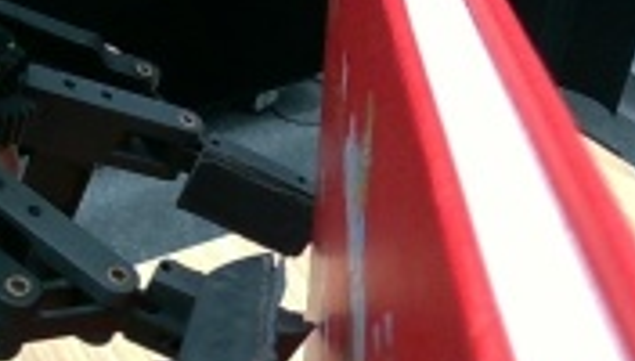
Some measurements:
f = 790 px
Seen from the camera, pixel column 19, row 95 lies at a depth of 7.9 in.
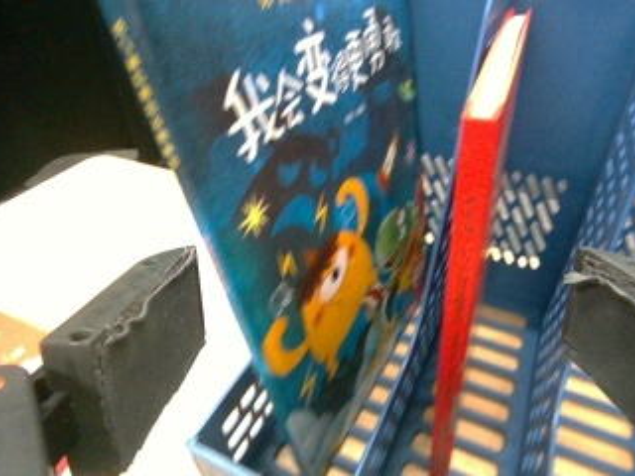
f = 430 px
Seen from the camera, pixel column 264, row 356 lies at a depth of 8.2 in.
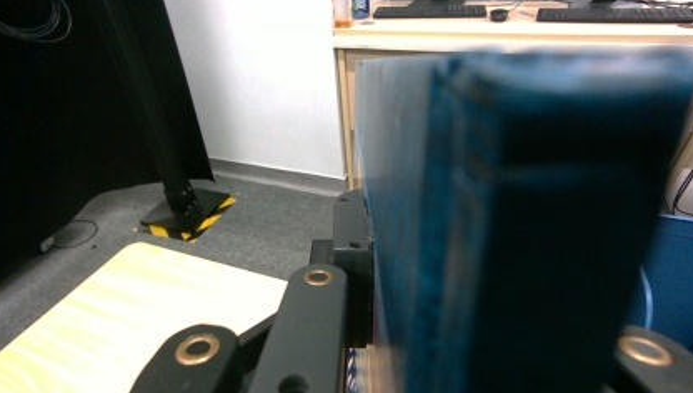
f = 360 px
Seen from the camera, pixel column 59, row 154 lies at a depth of 54.4 in.
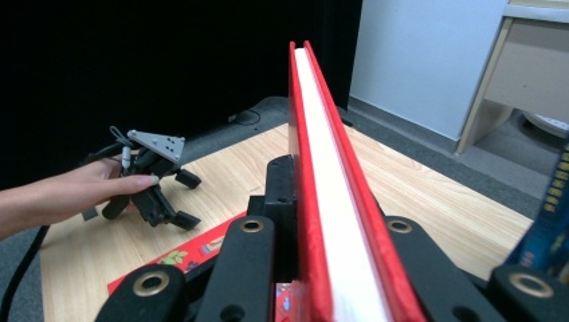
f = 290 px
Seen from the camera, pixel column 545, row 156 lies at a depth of 58.6 in.
